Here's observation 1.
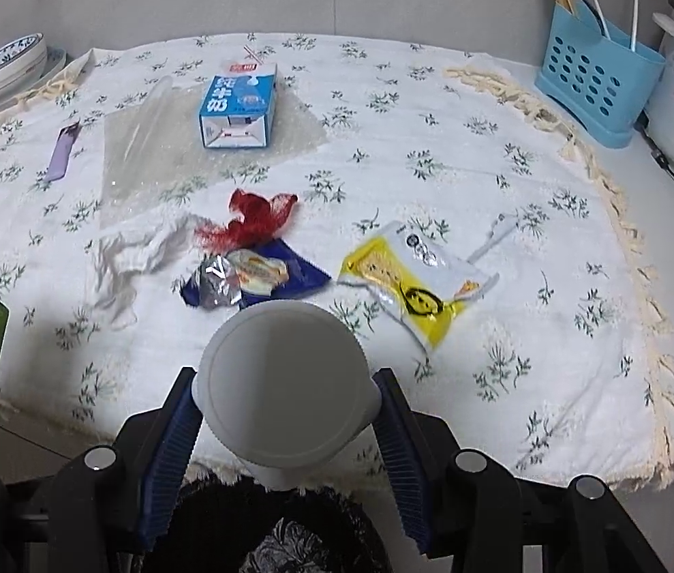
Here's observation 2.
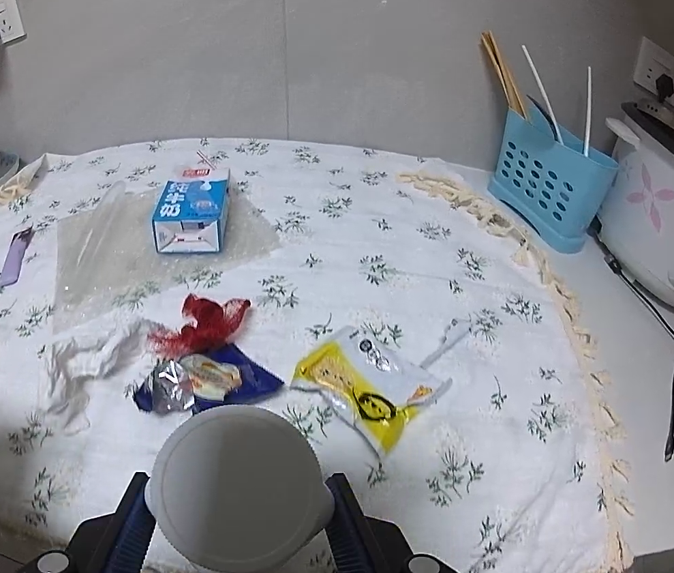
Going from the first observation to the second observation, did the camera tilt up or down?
Up
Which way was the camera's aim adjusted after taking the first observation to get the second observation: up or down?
Up
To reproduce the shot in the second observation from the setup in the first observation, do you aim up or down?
Up
